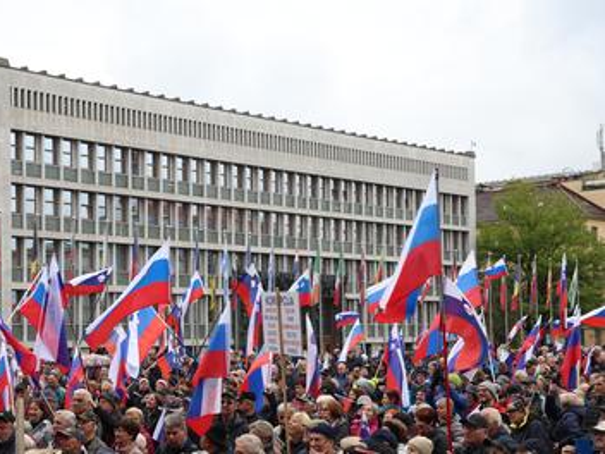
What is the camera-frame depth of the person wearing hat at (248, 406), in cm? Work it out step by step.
Opposite edges: (242, 392), (250, 423)
True span across the line of sight ≈ 31.4 cm
Span in pixels = √((250 − 242)² + (423 − 392)²) = 32 px
Focal length ≈ 1530 px
Depth = focal length × true span / span in pixels = 1530 × 31.4 / 32 = 1501.3 cm
